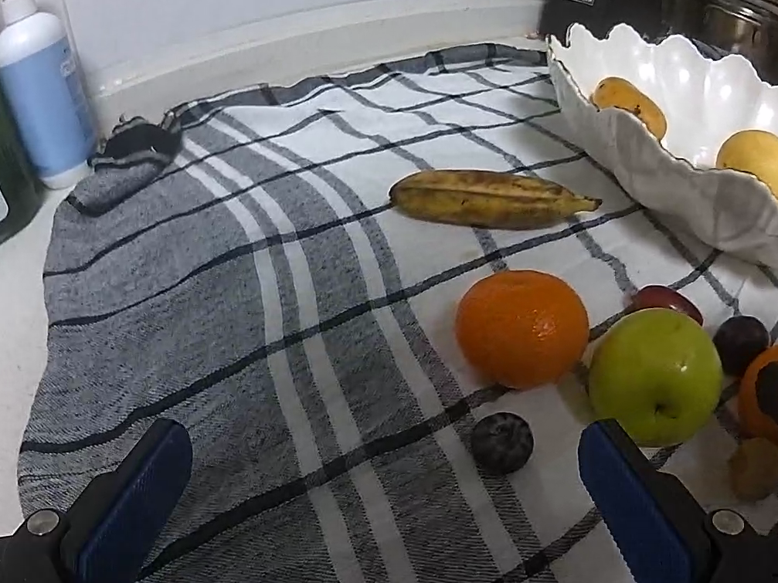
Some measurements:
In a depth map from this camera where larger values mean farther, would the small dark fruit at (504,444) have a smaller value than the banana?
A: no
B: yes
B
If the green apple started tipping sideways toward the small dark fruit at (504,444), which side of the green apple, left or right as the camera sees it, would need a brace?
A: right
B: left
B
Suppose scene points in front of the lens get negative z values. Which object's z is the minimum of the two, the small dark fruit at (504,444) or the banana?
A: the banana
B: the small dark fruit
A
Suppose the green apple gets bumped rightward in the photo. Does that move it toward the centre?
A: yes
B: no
B
